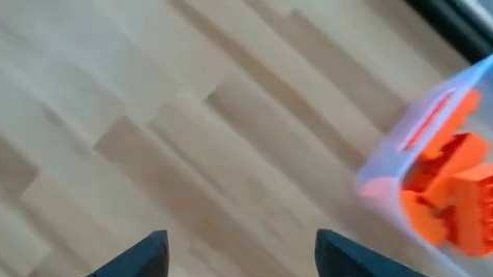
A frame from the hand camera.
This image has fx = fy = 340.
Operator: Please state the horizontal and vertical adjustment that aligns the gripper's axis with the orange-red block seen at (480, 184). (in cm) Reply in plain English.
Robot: The gripper should go 18.2 cm to the right and 2.7 cm down.
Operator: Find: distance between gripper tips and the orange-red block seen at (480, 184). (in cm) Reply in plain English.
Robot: Around 22.6 cm, I'd say.
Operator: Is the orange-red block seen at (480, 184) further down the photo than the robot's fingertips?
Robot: No.
